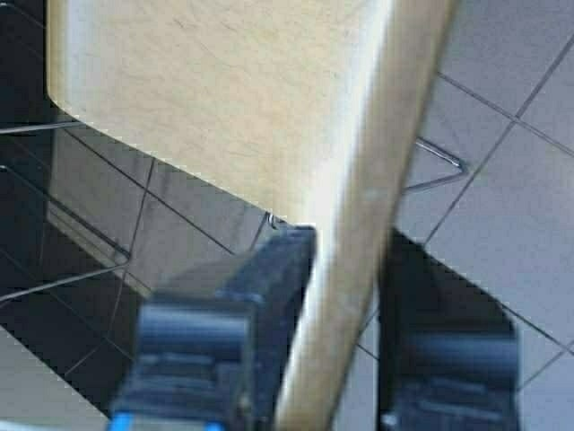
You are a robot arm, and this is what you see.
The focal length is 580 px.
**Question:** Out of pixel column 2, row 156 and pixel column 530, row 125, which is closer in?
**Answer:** Pixel column 530, row 125

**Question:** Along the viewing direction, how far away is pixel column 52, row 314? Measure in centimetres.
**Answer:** 150.8 cm

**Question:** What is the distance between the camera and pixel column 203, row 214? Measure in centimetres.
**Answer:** 112.5 cm

